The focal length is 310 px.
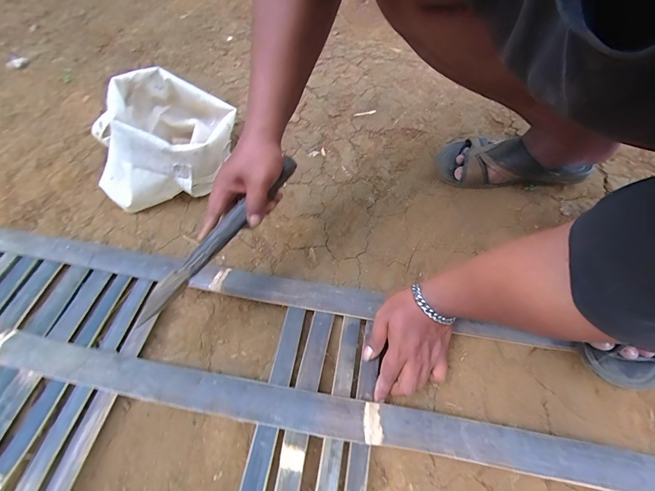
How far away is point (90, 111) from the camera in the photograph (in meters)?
0.720

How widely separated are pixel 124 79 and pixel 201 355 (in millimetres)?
464

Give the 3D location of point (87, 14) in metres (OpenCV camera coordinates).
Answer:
(-0.724, -0.699, 0.947)

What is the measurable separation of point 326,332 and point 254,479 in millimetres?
190

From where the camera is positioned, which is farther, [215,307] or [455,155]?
[455,155]

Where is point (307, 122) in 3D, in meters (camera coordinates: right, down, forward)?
(-0.044, -0.266, 0.680)

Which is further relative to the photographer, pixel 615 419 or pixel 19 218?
pixel 19 218

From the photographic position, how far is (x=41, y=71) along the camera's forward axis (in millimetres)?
809

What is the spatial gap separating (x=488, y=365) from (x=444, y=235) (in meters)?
0.209

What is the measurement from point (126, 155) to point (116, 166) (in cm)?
4.6

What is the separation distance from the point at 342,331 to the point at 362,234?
17.1cm

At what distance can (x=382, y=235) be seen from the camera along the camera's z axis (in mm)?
536

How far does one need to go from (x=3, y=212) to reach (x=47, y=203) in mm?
72

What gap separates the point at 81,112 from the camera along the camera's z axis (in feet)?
2.352

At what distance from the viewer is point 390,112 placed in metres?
0.690

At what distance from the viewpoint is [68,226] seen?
575 millimetres

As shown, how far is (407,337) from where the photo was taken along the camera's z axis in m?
0.396

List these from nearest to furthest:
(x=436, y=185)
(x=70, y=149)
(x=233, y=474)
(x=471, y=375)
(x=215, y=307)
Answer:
(x=233, y=474) → (x=471, y=375) → (x=215, y=307) → (x=436, y=185) → (x=70, y=149)

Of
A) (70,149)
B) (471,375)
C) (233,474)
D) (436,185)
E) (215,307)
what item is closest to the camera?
(233,474)

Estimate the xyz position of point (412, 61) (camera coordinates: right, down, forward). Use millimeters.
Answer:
(208, -454, 771)

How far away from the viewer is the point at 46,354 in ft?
1.390

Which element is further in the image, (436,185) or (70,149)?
(70,149)

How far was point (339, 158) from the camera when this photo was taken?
626 mm
